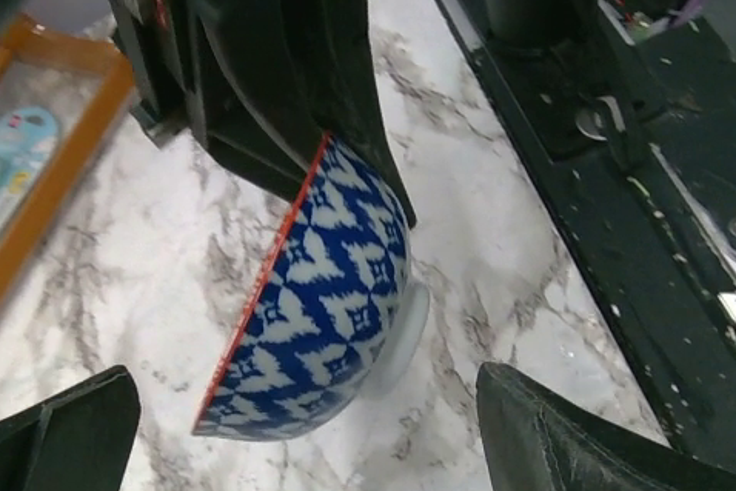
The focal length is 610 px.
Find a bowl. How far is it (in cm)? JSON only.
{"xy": [322, 296], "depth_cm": 16.9}
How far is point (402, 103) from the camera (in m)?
0.41
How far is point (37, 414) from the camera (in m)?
0.11
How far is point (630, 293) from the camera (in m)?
0.32
